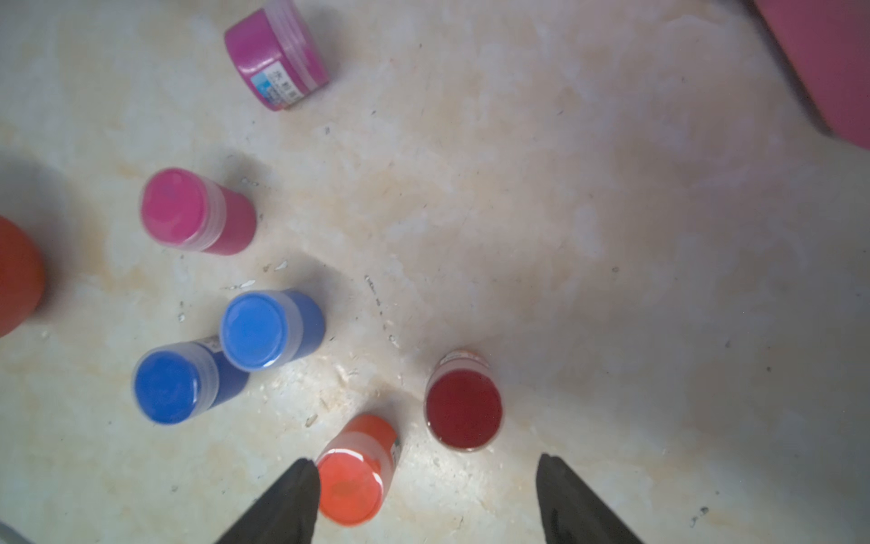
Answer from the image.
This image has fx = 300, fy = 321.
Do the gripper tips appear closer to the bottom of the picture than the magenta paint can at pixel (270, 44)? Yes.
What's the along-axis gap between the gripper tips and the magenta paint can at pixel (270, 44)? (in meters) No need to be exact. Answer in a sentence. Looking down the gripper's axis, the fingertips are behind the magenta paint can at pixel (270, 44) by 0.10 meters.
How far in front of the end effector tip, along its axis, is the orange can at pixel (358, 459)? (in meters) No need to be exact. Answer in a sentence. Projected onto the approach axis, the distance from the fingertips to the orange can at pixel (358, 459) comes to 0.02 meters.
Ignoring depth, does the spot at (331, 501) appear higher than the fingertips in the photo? No.
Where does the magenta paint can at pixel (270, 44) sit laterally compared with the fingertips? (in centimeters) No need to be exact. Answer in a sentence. The left/right gap between the gripper fingers and the magenta paint can at pixel (270, 44) measures 7 centimeters left.
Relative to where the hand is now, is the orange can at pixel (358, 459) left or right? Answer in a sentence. In the photo, the orange can at pixel (358, 459) is found to the left of the gripper.
